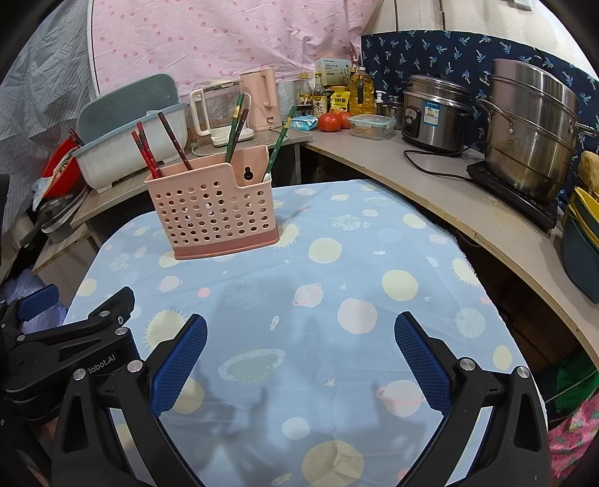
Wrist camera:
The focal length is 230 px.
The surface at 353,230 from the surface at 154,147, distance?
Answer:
62.2 centimeters or so.
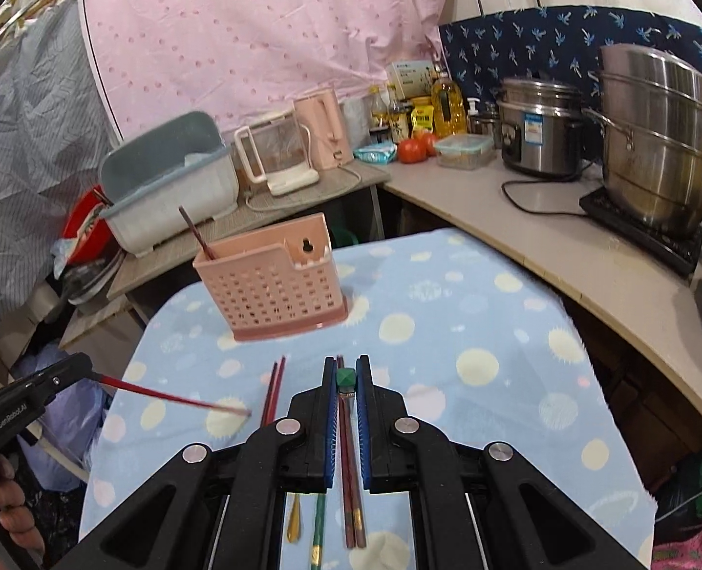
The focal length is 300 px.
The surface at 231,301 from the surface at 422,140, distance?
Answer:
76.7 centimeters or so.
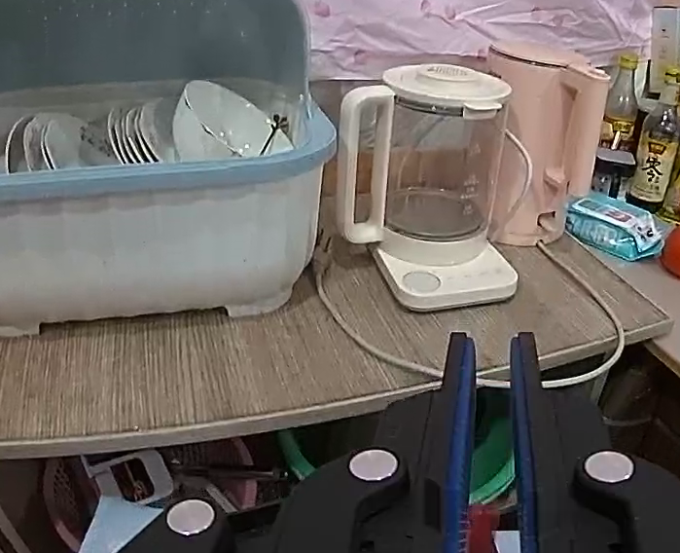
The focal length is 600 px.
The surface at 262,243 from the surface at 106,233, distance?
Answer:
14.0 centimeters or so.
